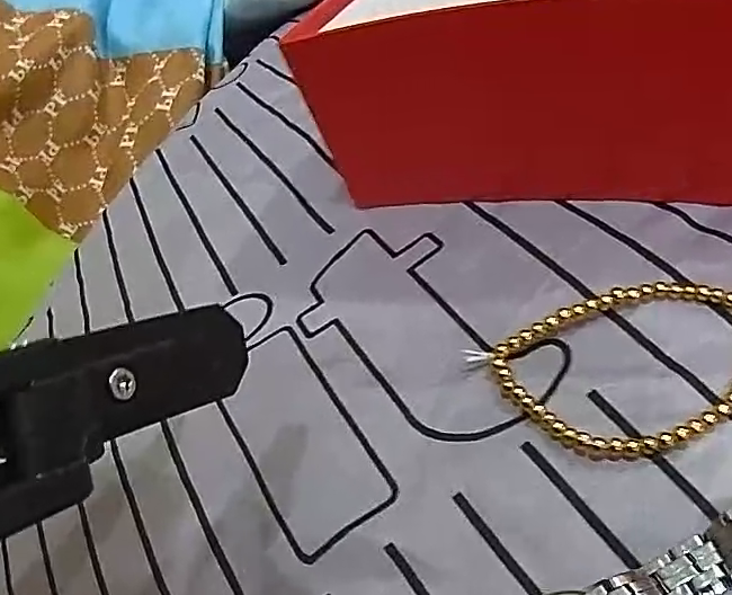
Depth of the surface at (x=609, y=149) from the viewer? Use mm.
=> The surface at (x=609, y=149) sits about 178 mm away.
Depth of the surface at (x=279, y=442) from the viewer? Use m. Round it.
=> 0.18 m.
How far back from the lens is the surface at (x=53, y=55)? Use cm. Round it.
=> 42 cm, roughly.
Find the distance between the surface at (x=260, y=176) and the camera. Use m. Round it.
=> I'd estimate 0.29 m.
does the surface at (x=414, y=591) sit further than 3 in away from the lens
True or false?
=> True.
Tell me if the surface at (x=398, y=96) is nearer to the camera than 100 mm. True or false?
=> False.
